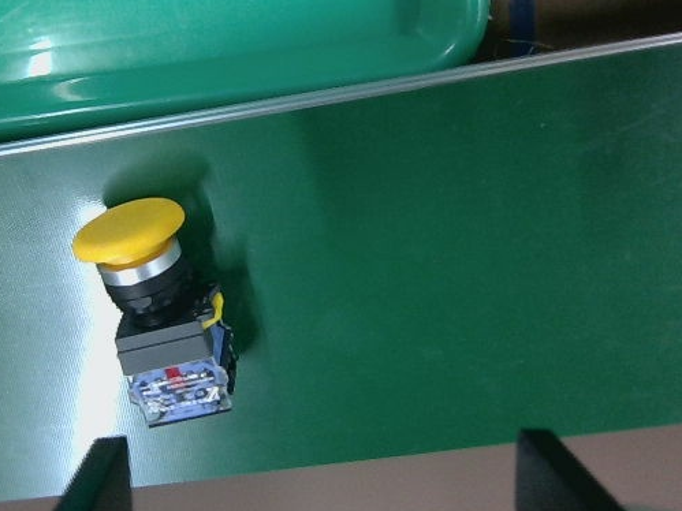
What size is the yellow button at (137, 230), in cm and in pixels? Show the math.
Physical size ≈ 3.7 cm
Opposite edges: (77, 257), (182, 211)
Size in pixels = √((182 − 77)² + (257 − 211)²) = 115 px
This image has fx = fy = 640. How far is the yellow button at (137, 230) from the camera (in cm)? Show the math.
Depth = focal length × physical size ÷ size in pixels = 640 × 3.7 ÷ 115 = 20.6 cm
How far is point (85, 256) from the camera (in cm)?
20.2
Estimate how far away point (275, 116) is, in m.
0.22
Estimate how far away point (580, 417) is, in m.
0.25
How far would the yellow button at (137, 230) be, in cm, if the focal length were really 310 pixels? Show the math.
Depth = focal length × physical size ÷ size in pixels = 310 × 3.7 ÷ 115 = 10.0 cm
